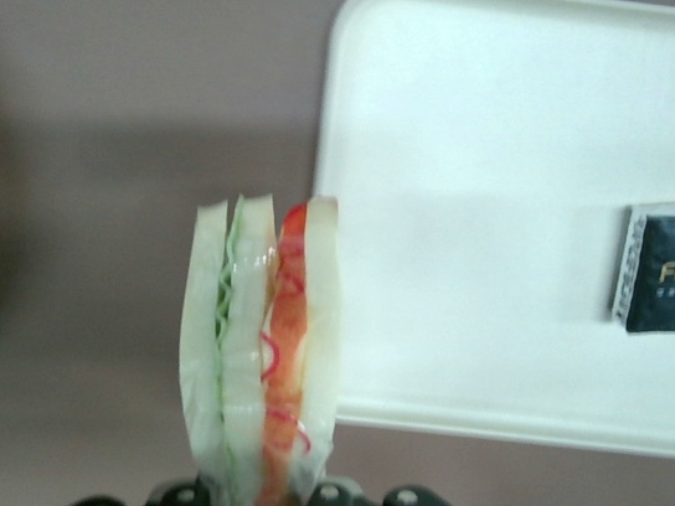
- Tell me if the sandwich @ <261, 380> is farther away than the spot at pixel <305, 122>.
- no
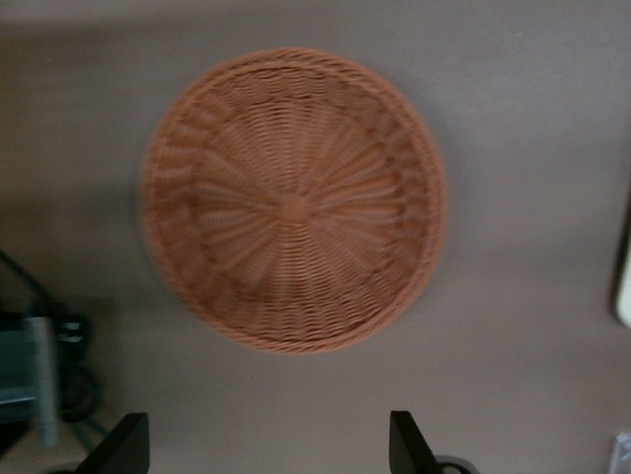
- Tell me if the spot at pixel <110, 396> is farther away than the spot at pixel <338, 58>.
- yes
